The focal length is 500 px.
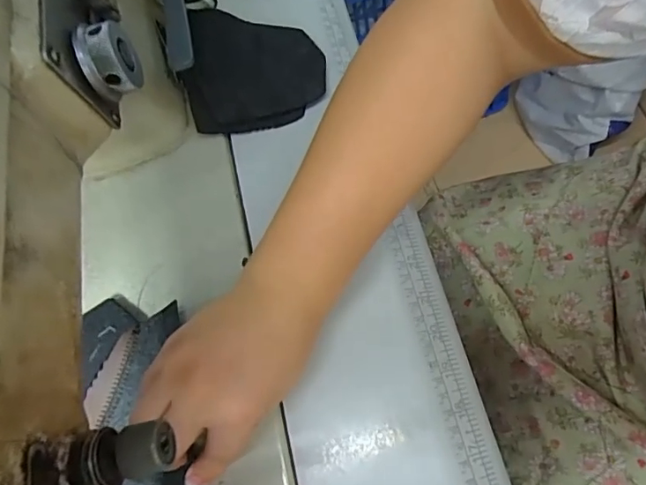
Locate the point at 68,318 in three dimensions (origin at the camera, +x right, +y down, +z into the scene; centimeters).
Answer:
(-11.0, 3.3, 22.0)

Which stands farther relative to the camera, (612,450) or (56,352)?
(612,450)

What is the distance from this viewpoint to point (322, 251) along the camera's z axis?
29.3 cm

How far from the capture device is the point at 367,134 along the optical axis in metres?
0.28

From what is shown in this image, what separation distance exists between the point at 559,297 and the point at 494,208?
10.4 centimetres

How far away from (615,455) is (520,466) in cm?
7.9

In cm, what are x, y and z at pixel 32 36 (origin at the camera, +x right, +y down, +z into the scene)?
(-12.8, -9.1, 22.3)

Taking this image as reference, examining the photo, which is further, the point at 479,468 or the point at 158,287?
the point at 158,287

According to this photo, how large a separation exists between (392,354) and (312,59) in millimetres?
233

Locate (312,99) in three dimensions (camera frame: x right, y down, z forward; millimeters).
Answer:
(-8, -111, 383)

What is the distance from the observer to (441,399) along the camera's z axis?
31.2cm

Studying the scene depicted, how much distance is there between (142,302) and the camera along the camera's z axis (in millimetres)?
360

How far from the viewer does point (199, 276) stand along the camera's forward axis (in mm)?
360

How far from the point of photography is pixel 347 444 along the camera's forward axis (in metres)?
0.30

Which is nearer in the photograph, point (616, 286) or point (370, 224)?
point (370, 224)

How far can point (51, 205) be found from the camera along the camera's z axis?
233 millimetres

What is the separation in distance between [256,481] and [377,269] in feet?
0.50

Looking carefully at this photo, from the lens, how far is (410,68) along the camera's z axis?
0.27 meters

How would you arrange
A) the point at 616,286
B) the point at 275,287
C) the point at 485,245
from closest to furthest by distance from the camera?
1. the point at 275,287
2. the point at 616,286
3. the point at 485,245

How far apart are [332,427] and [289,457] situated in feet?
0.11

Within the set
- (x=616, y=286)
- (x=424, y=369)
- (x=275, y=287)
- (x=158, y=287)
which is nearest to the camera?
(x=275, y=287)

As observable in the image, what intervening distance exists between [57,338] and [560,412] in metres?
0.42

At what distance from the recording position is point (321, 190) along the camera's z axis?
0.29 m
